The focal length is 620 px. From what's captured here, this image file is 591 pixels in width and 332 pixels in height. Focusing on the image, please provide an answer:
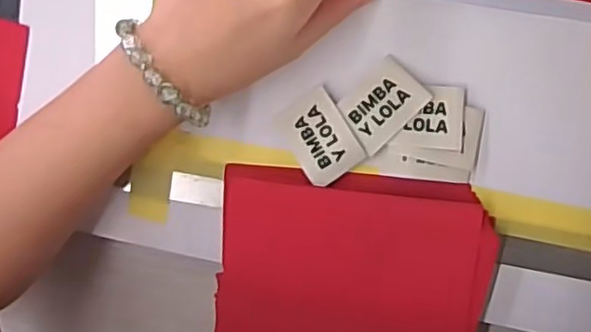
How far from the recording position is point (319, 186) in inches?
13.80

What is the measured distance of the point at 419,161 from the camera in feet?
1.115

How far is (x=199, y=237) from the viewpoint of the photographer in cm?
37.2

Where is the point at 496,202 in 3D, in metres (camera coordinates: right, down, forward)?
(0.115, 0.020, 0.348)

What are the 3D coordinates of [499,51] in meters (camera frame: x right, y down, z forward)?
(0.111, -0.062, 0.328)

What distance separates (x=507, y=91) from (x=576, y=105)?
3.6 centimetres

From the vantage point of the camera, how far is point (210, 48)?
293 millimetres

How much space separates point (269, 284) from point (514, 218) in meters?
0.148

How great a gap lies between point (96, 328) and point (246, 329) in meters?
0.103

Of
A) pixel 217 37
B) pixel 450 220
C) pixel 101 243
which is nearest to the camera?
pixel 217 37

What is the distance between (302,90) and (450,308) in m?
0.148

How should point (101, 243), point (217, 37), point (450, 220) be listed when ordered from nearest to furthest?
point (217, 37) < point (450, 220) < point (101, 243)

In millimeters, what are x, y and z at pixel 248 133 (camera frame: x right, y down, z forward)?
(-26, -19, 358)

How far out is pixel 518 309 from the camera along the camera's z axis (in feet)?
1.195

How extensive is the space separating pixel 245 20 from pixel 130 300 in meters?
0.219

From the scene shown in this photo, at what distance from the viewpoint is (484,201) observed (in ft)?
1.145

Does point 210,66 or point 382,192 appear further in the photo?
point 382,192

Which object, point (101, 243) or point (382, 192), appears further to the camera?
point (101, 243)

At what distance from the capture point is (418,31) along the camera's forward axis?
33.2 centimetres

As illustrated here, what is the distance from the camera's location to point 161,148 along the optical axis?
36.7 cm

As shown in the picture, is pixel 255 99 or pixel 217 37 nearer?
pixel 217 37

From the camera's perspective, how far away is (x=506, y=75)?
0.330 metres

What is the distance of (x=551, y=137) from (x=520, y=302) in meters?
0.101
